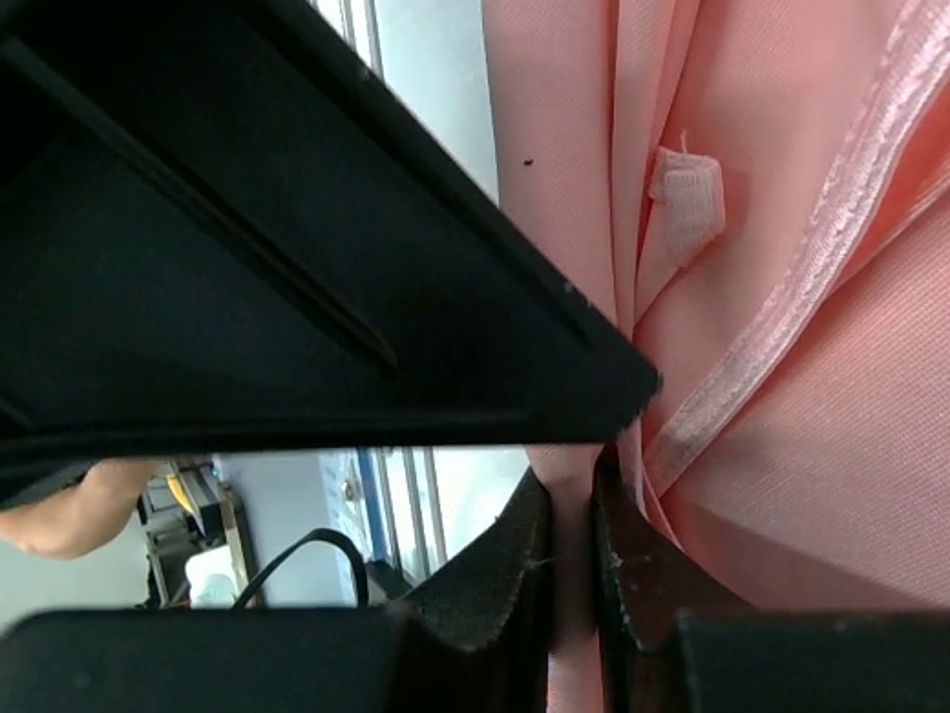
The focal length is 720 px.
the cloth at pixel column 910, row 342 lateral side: Right.
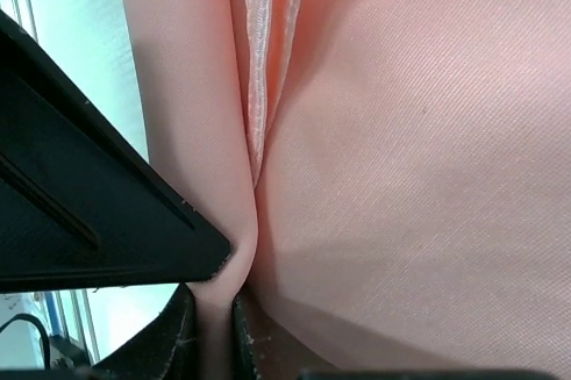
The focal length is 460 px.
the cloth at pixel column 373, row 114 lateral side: Right.
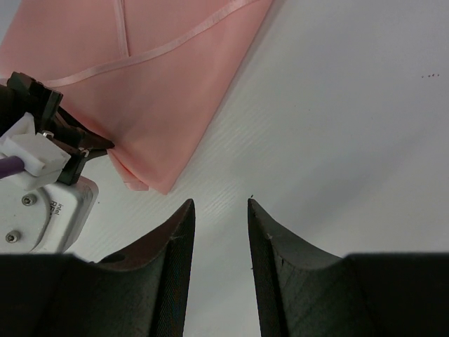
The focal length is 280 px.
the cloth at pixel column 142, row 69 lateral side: Left.
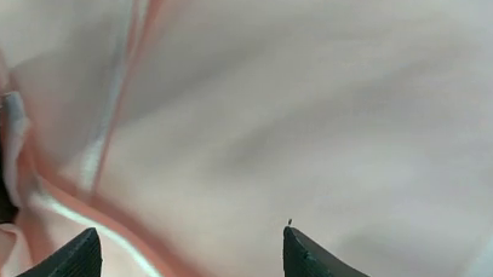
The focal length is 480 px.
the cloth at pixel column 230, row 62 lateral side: Right.
